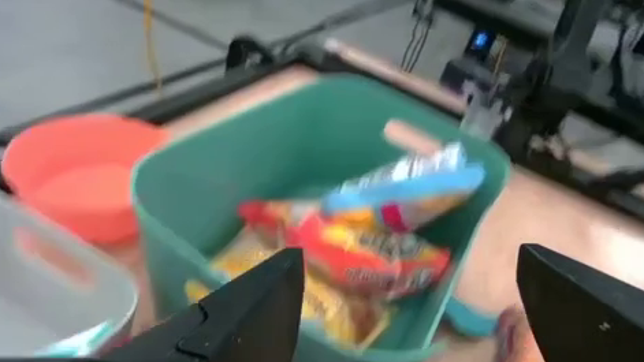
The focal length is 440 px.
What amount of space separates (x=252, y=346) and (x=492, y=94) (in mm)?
711

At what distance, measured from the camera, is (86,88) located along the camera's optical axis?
6.831ft

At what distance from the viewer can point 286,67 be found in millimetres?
690

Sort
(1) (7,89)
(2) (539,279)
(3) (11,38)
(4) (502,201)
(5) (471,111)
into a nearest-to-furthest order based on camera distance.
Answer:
(2) (539,279), (4) (502,201), (5) (471,111), (1) (7,89), (3) (11,38)

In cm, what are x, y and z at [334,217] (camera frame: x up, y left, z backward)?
(-2.7, -1.0, -32.2)

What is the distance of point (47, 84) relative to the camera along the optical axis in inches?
79.93

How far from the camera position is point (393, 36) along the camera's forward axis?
378.1 centimetres

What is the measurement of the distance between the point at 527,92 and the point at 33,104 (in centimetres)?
194.5

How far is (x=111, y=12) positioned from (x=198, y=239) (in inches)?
115.70

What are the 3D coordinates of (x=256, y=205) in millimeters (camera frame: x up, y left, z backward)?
(-19, 51, -356)

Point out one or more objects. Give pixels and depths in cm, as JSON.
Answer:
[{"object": "teal bin", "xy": [322, 165], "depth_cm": 44.8}]

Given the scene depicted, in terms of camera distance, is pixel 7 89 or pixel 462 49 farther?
pixel 462 49

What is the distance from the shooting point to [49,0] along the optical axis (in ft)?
8.860

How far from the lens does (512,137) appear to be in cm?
63.1

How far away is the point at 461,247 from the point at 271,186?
6.61 inches

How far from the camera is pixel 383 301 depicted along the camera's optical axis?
0.329 m

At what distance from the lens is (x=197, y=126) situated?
0.504 m

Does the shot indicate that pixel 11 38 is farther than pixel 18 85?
Yes
